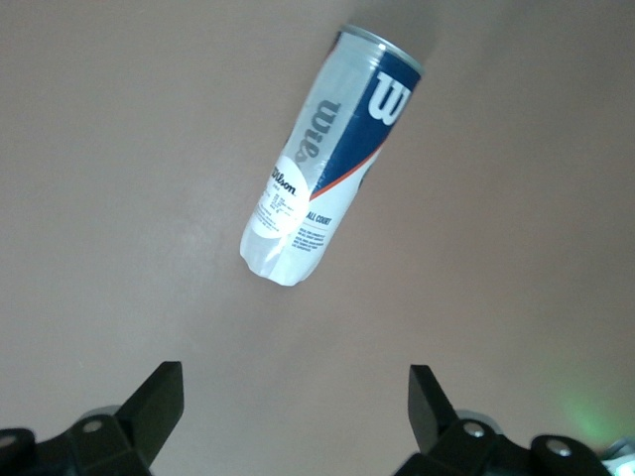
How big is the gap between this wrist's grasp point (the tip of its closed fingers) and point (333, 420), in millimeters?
371

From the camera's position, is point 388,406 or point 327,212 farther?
point 388,406

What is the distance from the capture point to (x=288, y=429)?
49.7 cm

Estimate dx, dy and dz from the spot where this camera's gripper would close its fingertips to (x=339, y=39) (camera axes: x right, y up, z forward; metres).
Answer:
(0.025, 0.214, 0.121)

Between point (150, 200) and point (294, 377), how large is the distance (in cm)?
26.1

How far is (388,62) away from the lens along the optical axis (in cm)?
27.4

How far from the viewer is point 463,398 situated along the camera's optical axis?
1.599ft

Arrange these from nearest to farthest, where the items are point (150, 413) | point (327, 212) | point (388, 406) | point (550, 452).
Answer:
point (550, 452)
point (150, 413)
point (327, 212)
point (388, 406)

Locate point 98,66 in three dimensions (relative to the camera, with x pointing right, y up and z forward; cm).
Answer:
(-19.3, 15.3, 33.2)

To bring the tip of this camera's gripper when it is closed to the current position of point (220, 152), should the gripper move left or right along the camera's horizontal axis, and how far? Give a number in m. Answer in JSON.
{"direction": "left", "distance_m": 0.084}

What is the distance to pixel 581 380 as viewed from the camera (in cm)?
48.3

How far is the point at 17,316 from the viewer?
42.0 centimetres

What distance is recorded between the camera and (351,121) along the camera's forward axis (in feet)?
0.943

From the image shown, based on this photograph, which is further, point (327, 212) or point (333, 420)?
point (333, 420)

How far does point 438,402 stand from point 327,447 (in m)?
0.452

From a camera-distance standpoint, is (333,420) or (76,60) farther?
(333,420)

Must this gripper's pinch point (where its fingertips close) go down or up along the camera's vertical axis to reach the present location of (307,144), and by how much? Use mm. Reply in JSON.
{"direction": "up", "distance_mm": 139}

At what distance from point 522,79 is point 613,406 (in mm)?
444

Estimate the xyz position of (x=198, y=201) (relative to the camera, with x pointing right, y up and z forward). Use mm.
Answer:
(-120, 40, 380)

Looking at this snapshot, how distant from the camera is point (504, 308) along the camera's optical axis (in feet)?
1.440

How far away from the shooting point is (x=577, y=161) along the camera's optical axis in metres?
0.378

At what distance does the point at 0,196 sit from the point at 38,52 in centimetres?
14.5

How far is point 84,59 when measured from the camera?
0.329 meters

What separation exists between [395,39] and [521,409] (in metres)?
0.472

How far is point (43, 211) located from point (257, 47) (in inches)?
10.42

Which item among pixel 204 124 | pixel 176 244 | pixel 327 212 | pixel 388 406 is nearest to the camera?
pixel 327 212

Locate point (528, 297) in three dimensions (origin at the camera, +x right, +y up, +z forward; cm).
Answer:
(23.6, -6.3, 43.4)
